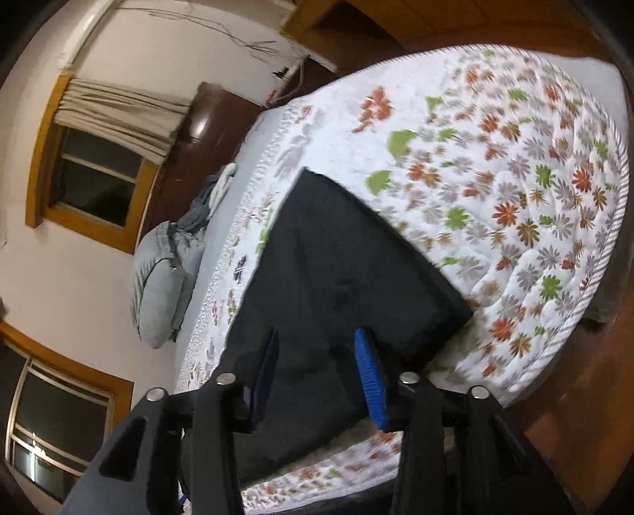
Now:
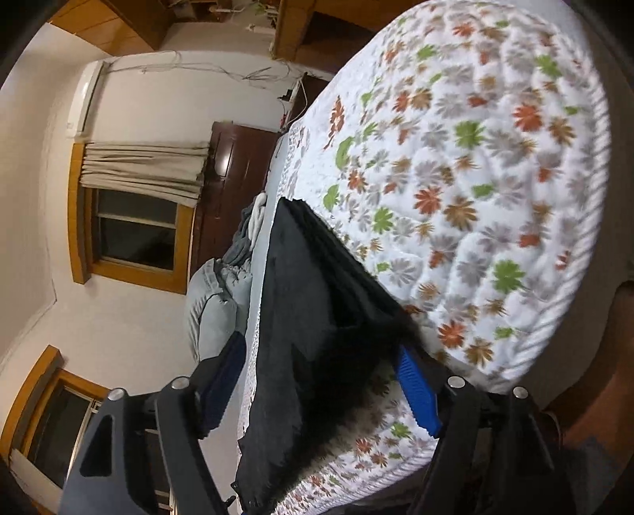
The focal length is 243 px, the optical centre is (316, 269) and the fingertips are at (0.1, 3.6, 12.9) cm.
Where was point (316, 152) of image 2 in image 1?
[340, 132]
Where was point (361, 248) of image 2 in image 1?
[426, 239]
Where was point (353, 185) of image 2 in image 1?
[416, 176]
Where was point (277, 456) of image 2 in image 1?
[279, 449]
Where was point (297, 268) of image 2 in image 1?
[350, 245]
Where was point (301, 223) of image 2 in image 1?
[350, 199]
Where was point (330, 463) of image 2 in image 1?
[335, 455]
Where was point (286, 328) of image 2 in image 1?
[322, 307]
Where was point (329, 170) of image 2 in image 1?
[375, 155]
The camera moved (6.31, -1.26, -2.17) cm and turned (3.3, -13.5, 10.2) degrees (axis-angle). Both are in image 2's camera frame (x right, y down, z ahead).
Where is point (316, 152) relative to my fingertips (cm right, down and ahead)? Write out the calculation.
Same point in image 1: (340, 132)
Lens distortion: large, but it mostly cancels out here
Corrected for the turn = (340, 132) rotated by (-3.3, 13.5, -10.2) degrees = (374, 138)
Parallax in x = 374 − 316 = 58 px
Pixels from centre = 374 − 316 = 58 px
Depth = (focal length × move right − pixels from centre × move ahead) ÷ parallax = (243 × 6.31 − 58 × (-2.17)) ÷ 58 = (1533.33 − (-125.86)) ÷ 58 = 1659.19 ÷ 58 = 28.6 cm
Right of the camera ≈ 0.0 cm
Down from the camera ≈ -15.1 cm
Offset = (right, down, depth) − fingertips = (0.0, -15.1, 28.6) − (0.1, 3.6, 12.9) = (-0.1, -18.7, 15.7) cm
Between the fingers? no
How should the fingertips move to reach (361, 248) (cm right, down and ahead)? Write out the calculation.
Same point in image 1: (426, 239)
Lens distortion: small
Corrected for the turn = (426, 239) rotated by (-3.3, 13.5, -10.2) degrees = (496, 223)
Parallax in x = 496 − 361 = 135 px
Pixels from centre = 496 − 316 = 180 px
Depth = (focal length × move right − pixels from centre × move ahead) ÷ parallax = (243 × 6.31 − 180 × (-2.17)) ÷ 135 = (1533.33 − (-390.6)) ÷ 135 = 1923.93 ÷ 135 = 14.3 cm
Right of the camera = (x − centre x) × depth ÷ focal length = (361 − 316) × 14.3 ÷ 243 = 2.6 cm
Down from the camera = (y − centre y) × depth ÷ focal length = (248 − 269) × 14.3 ÷ 243 = -1.2 cm
Offset = (right, down, depth) − fingertips = (2.6, -1.2, 14.3) − (0.1, 3.6, 12.9) = (2.5, -4.8, 1.4) cm
Between the fingers? no
